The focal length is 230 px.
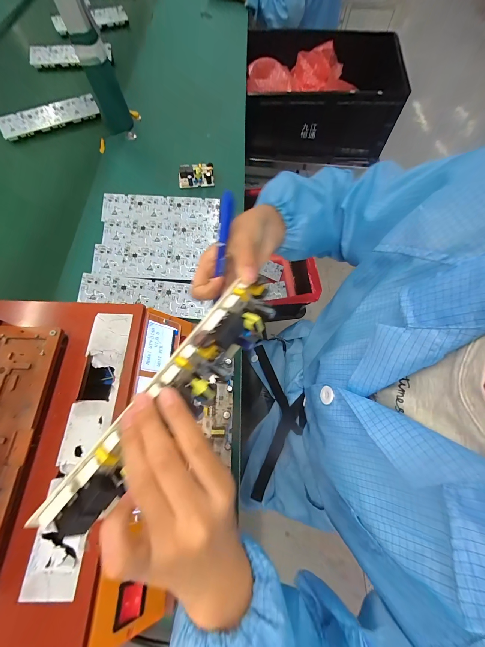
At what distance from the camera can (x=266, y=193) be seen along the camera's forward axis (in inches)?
11.43

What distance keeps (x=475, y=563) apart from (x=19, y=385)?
1.399 ft

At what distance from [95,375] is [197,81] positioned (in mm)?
1327

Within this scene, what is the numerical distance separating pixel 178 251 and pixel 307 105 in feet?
2.479

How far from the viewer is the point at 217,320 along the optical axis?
20.2 cm

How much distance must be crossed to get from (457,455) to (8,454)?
0.402 meters

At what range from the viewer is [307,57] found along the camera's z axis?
83.1 cm

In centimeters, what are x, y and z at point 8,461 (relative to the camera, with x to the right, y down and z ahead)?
(-24.6, 14.6, 24.8)

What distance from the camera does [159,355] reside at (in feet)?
1.112

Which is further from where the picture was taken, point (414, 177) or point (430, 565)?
point (414, 177)

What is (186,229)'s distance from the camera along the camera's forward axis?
1.534 feet

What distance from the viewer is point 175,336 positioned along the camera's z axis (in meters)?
0.367

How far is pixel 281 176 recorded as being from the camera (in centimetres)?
30.7

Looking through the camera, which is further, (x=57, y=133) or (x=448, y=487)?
(x=57, y=133)

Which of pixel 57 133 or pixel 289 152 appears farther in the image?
pixel 289 152

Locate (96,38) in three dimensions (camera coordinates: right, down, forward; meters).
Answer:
(-0.287, -0.558, 0.465)

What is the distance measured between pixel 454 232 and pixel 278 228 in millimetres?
167

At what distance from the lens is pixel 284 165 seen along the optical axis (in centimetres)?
96.1

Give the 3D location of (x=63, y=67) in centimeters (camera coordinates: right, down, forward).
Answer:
(-53.1, -75.8, 70.3)

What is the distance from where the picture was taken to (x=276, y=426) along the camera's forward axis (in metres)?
0.470

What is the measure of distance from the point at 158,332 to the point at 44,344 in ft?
0.439

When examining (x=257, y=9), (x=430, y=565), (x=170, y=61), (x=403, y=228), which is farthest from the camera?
(x=170, y=61)

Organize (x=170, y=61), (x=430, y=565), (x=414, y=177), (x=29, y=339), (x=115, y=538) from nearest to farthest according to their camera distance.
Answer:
(x=115, y=538) → (x=430, y=565) → (x=414, y=177) → (x=29, y=339) → (x=170, y=61)
